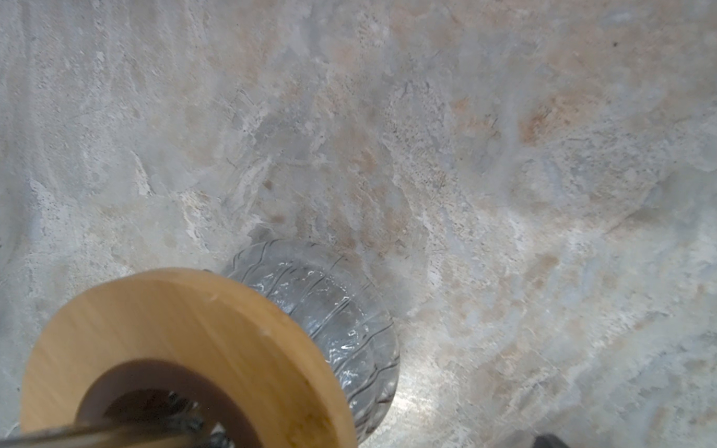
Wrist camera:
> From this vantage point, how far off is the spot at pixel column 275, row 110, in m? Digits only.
0.190
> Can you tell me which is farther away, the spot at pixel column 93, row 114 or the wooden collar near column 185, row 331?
spot at pixel column 93, row 114
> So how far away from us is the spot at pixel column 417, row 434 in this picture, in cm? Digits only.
18.7
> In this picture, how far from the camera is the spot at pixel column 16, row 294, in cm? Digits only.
24.4
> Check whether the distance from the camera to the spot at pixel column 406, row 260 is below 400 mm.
yes
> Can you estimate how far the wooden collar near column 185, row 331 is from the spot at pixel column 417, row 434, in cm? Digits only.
15.3
